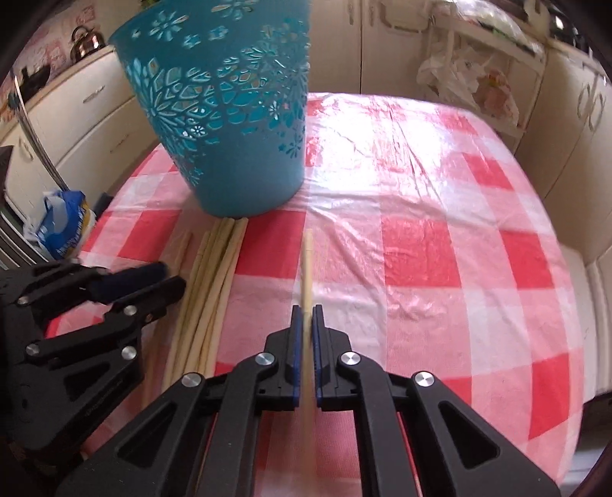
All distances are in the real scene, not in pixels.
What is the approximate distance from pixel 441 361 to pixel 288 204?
152 mm

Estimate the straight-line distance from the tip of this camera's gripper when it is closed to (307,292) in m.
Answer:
0.018

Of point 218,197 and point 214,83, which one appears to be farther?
point 218,197

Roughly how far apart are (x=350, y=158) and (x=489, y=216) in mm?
139

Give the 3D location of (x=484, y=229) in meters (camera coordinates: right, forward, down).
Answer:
(0.144, 0.152, -0.021)

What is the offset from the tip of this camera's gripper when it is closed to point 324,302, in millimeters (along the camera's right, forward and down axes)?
(9, 6, -9)

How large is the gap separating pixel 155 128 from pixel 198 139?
38 mm

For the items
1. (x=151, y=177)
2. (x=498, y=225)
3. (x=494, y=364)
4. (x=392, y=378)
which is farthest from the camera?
(x=151, y=177)

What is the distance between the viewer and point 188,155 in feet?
0.398

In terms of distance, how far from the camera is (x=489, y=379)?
0.310 feet

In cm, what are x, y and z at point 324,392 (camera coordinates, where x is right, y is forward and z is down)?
(0.5, 6.6, 4.4)

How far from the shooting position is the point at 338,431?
0.094m

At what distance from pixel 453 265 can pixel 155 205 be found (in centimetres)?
26.1

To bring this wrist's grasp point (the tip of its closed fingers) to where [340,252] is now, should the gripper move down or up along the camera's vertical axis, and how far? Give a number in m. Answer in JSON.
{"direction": "up", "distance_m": 0.039}

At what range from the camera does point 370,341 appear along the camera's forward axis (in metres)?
0.120

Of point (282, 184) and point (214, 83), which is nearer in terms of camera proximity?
point (214, 83)

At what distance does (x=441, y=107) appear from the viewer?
0.273m

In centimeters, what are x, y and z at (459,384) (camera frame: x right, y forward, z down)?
(8.6, 9.8, 7.3)

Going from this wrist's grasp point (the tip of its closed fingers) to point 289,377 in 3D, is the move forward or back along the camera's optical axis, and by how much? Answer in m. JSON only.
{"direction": "back", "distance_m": 0.056}

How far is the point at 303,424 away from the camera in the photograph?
0.320ft

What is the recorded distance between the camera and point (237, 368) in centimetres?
7.2

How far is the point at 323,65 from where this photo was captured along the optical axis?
2.359ft

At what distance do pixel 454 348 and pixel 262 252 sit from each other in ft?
0.451

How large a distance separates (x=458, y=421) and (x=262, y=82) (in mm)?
160

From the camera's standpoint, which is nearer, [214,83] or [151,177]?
[214,83]

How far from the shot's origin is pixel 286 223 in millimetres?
169

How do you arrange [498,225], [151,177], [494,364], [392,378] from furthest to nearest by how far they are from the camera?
[151,177]
[498,225]
[494,364]
[392,378]
